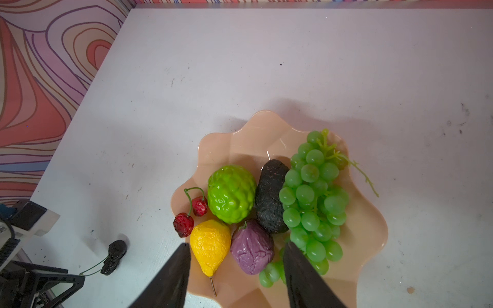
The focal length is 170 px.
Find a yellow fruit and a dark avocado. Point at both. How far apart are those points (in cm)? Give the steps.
Yellow fruit: pixel (210, 245), depth ≈ 20.9 cm
Dark avocado: pixel (271, 197), depth ≈ 21.5 cm
Difference in the image plane ≈ 9.1 cm
Depth difference = 21.5 - 20.9 = 0.6 cm
Distance = √(difference in the image plane² + depth difference²) = √(9.1² + 0.6²) = 9.1 cm
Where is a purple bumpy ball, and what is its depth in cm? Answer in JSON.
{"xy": [252, 246], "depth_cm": 20.6}
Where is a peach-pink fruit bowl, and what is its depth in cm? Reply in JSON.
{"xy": [248, 144], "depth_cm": 27.1}
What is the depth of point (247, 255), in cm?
20.5
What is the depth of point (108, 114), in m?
0.458
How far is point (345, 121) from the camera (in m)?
0.267
